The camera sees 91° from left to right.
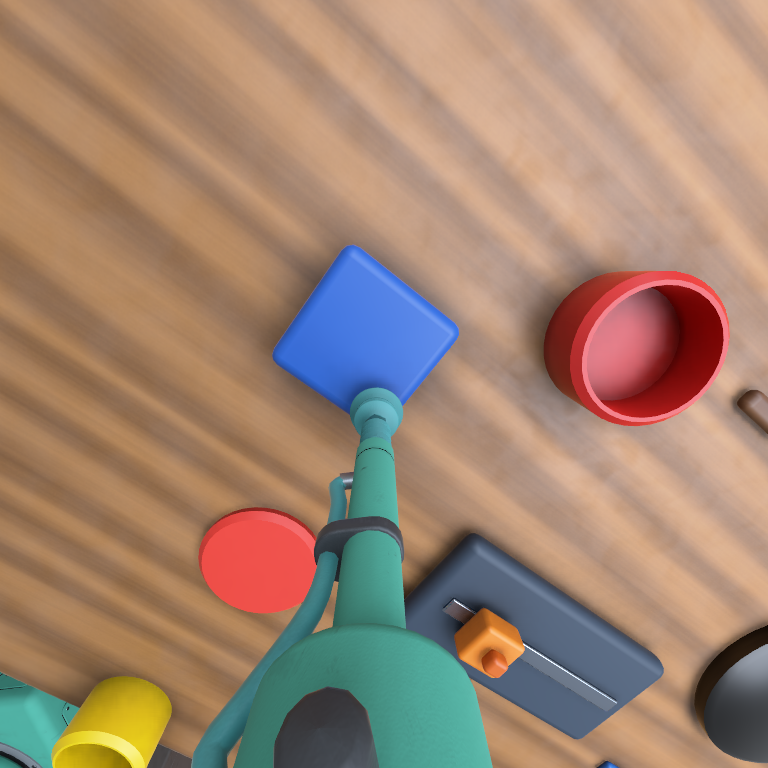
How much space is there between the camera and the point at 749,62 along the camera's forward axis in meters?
0.228

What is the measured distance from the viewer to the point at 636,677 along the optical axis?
34.0cm

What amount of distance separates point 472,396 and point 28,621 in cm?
44.7

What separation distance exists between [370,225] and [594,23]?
17.4cm

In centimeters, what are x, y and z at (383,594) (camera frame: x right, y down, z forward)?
(0.0, 5.1, 9.1)

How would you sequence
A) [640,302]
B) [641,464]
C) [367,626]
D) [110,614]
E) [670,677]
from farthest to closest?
[670,677], [110,614], [641,464], [640,302], [367,626]

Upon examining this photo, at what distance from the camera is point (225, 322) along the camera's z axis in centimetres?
26.8

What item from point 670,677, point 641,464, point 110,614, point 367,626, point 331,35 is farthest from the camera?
point 670,677

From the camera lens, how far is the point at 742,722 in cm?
36.6

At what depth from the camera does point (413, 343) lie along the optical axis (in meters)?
0.231

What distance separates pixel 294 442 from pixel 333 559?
19.1cm

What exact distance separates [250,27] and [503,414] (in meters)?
0.298

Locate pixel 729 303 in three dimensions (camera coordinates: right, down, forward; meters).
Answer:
(0.248, -0.058, 0.268)

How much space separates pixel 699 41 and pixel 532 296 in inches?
6.74

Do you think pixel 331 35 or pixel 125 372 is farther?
pixel 125 372

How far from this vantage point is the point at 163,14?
217 mm

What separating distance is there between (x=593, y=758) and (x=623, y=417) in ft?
1.379

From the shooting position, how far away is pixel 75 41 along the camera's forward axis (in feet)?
0.723

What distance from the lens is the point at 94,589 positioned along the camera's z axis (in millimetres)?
332

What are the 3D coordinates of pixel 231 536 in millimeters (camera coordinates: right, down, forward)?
(-125, 125, 306)

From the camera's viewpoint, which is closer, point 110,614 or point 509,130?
point 509,130

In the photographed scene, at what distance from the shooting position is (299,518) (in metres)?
0.314

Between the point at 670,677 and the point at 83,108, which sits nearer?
the point at 83,108
